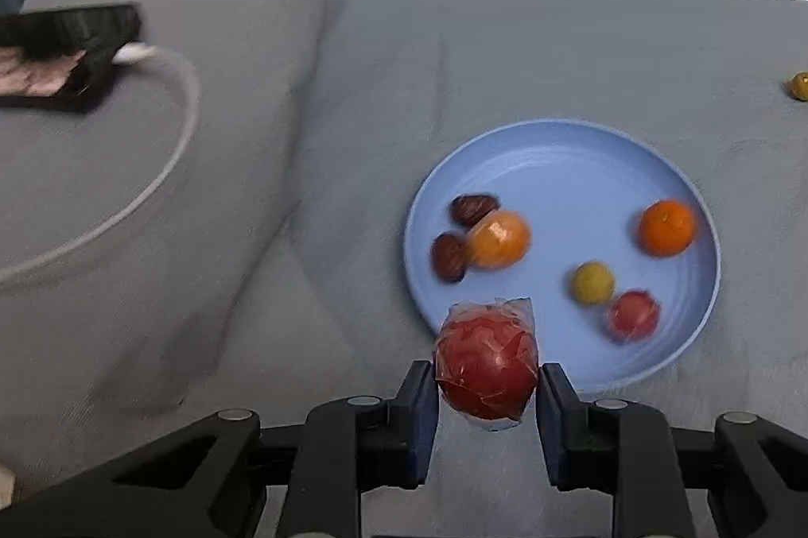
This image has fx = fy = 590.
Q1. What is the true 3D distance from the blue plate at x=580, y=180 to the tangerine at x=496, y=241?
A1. 3.4 in

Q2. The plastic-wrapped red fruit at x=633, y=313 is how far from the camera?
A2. 13.2 in

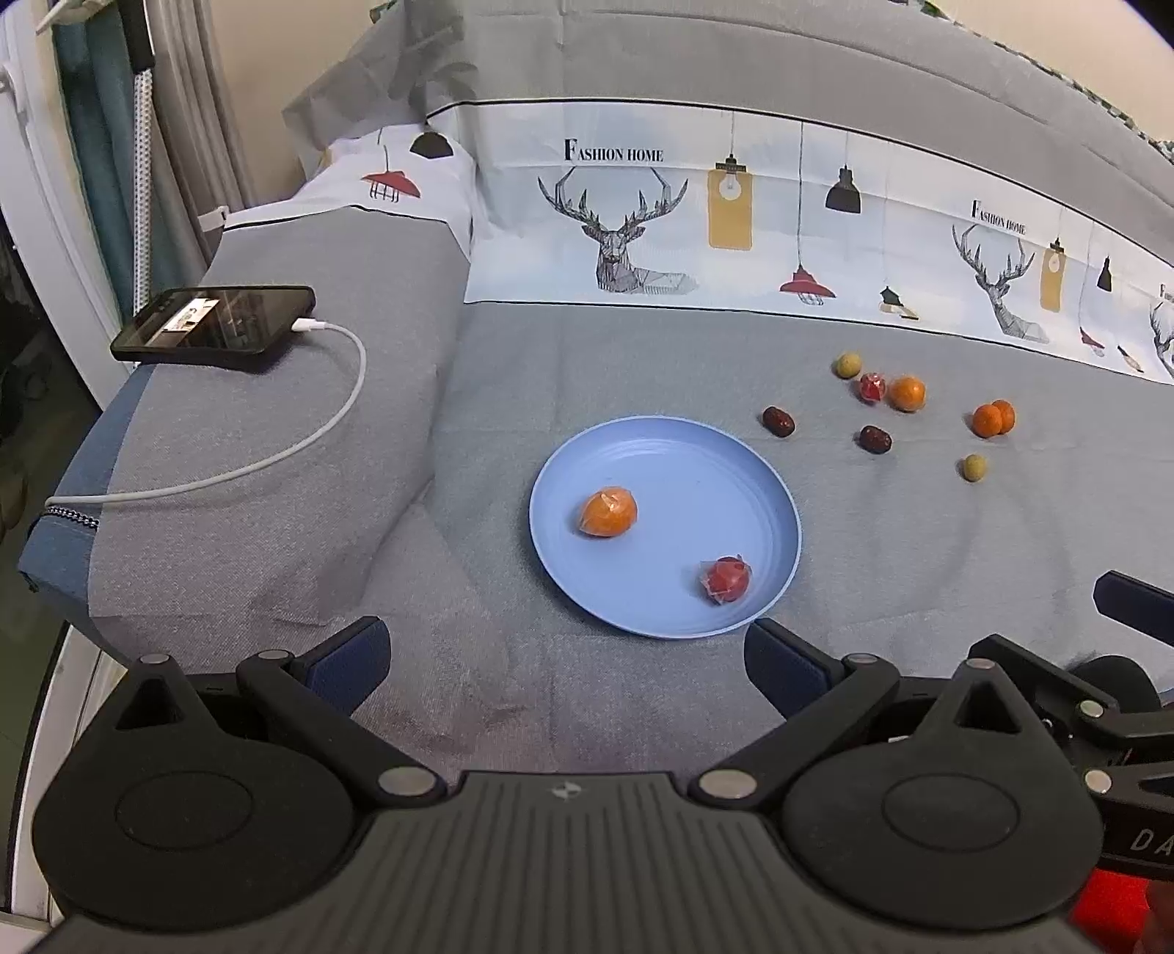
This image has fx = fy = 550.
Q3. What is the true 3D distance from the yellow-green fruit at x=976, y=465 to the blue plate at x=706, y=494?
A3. 11.5 in

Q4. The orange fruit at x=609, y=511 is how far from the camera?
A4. 14.9 in

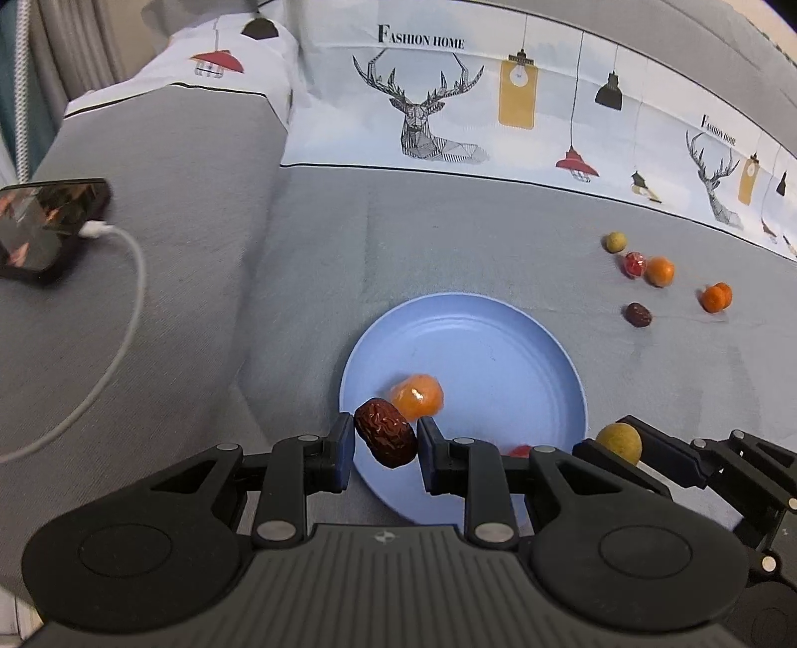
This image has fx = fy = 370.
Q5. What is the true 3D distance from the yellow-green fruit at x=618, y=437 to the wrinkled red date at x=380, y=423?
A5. 4.4 in

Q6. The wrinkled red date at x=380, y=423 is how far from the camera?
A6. 5.4 in

